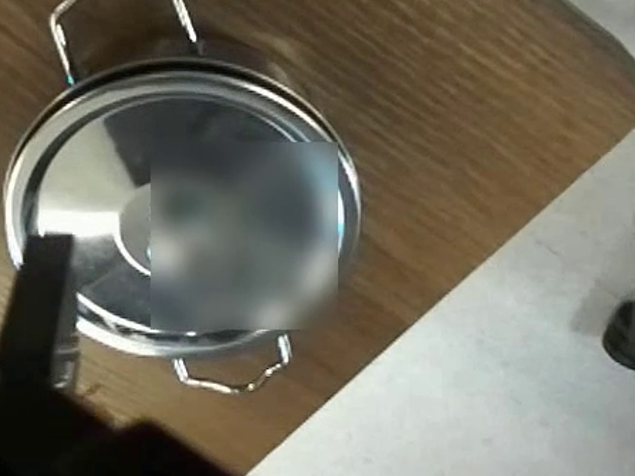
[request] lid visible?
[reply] Yes
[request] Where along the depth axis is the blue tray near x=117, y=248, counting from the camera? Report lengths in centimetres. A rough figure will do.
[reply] No blue tray in this image
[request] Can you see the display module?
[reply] No
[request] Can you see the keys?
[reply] No
